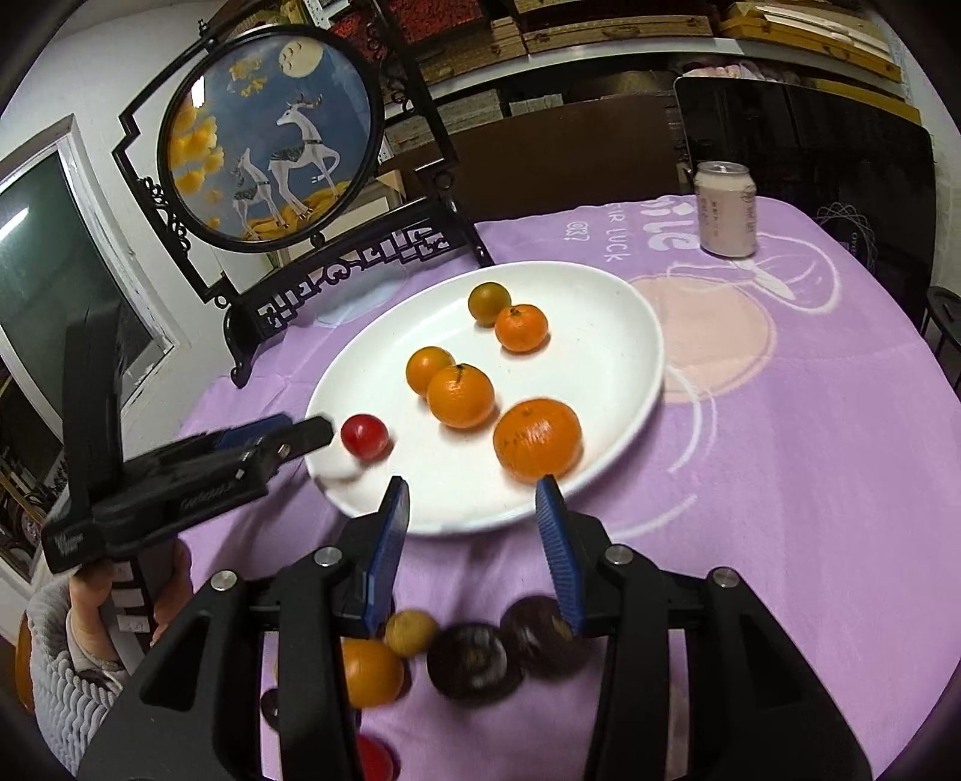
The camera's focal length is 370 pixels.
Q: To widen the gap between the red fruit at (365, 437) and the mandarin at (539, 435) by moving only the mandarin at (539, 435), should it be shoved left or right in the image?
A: right
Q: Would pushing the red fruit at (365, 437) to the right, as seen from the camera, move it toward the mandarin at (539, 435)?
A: yes
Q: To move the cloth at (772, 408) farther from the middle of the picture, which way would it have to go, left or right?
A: right
